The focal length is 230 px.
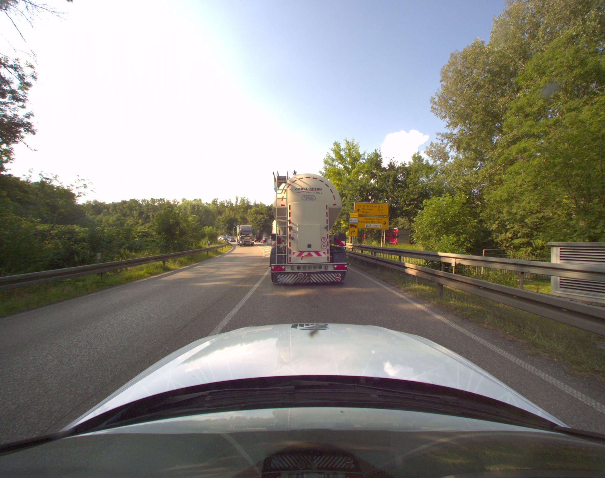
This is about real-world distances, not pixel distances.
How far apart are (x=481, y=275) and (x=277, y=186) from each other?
26.9ft

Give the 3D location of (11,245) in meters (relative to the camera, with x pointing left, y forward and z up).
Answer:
(14.71, 11.26, -0.37)

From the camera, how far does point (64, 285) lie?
7072 mm

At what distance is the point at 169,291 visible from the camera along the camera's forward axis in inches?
266

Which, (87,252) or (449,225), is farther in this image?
(87,252)

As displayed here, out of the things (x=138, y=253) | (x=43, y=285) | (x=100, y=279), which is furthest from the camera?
(x=138, y=253)

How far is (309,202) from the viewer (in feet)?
24.7

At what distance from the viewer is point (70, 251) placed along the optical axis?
15688mm

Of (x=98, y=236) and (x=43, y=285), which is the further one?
(x=98, y=236)

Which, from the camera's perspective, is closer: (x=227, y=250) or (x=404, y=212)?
(x=404, y=212)

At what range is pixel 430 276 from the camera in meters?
5.88

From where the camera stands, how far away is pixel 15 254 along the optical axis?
1165 centimetres

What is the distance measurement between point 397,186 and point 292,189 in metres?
20.3

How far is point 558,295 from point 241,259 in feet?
52.2

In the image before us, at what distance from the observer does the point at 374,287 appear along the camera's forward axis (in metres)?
7.01

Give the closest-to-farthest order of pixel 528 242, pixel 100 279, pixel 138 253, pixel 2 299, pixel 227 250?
pixel 2 299, pixel 100 279, pixel 138 253, pixel 528 242, pixel 227 250

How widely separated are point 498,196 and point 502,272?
42.0 feet

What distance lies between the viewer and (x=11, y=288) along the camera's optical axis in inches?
204

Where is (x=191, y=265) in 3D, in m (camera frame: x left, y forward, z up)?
(7.16, 14.04, -1.68)

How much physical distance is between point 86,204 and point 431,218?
85.6 feet

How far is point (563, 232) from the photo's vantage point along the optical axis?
975 centimetres

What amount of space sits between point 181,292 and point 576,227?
13.4 m

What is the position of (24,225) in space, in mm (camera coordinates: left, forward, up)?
(17785, 14282, 764)
